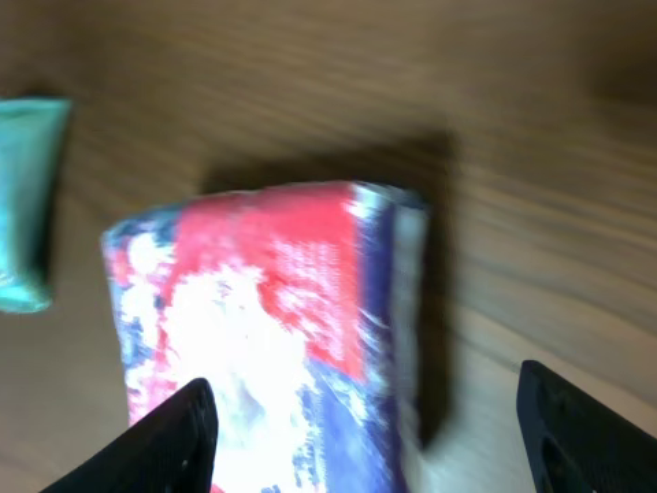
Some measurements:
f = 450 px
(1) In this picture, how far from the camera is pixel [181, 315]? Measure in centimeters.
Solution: 17.4 centimeters or so.
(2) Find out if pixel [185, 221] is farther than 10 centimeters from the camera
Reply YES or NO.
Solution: YES.
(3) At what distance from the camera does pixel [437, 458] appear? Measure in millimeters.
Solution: 200 millimeters or so.
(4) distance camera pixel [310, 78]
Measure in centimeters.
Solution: It's 20.3 centimeters away.
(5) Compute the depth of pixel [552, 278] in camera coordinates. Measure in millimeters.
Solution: Somewhere near 173 millimeters.
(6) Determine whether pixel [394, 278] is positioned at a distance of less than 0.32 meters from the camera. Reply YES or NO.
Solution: YES.
